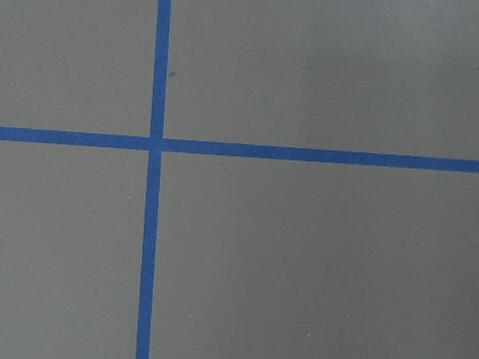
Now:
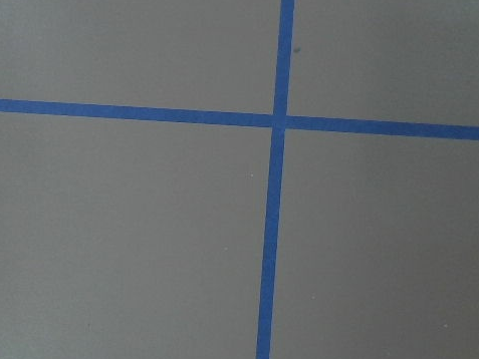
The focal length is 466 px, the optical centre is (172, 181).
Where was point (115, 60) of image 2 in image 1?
out of view
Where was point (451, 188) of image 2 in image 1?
[313, 207]
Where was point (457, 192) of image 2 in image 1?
[319, 211]
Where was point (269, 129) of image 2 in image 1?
[146, 152]
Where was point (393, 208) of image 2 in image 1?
[262, 227]
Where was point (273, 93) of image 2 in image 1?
[150, 116]
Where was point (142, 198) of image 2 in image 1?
[15, 222]
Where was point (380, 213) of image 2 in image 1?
[250, 232]
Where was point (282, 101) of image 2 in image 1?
[158, 124]
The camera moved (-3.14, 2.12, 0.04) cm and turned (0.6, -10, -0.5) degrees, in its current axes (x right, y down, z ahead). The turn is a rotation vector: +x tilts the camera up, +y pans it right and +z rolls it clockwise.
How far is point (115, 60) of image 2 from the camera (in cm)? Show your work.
Match in image 1: out of view, so can't triangulate
Depth ≈ 37.1 cm
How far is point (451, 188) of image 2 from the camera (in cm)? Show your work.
Match in image 1: (313, 207)
Lens distortion: small
With the camera's turn undone = (313, 207) rotated by (-0.6, 10, 0.5) degrees = (408, 216)
Parallax in x = 408 - 451 = -43 px
Pixels from centre = 408 - 172 = 236 px
Depth = (focal length · move right - pixels from centre · move ahead) / parallax = (466 · (-3.14) - 236 · 0.04) / (-43) = (-1463.24 - 9.44) / (-43) = -1472.68 / (-43) = 34.2 cm
